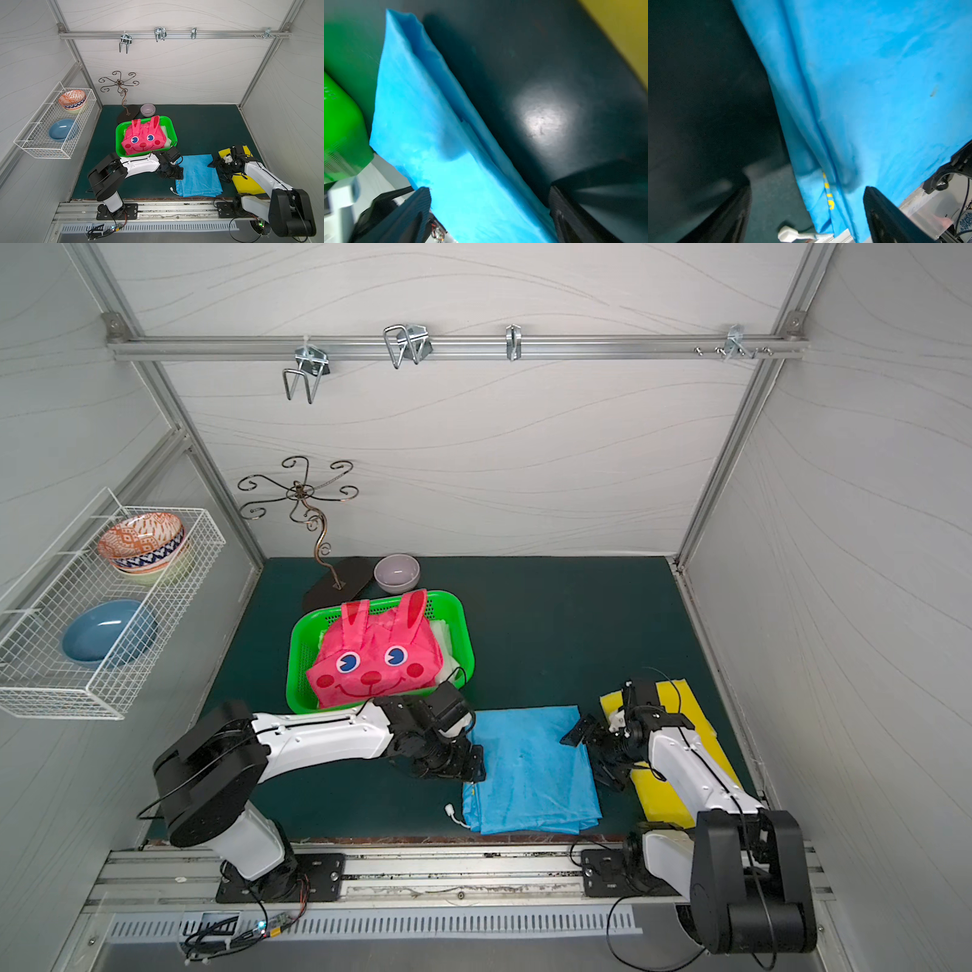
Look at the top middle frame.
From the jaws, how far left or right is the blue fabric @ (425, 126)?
left: 4.7cm

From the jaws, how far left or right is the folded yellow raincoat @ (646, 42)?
right: 4.7cm

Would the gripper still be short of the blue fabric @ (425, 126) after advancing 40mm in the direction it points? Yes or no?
no

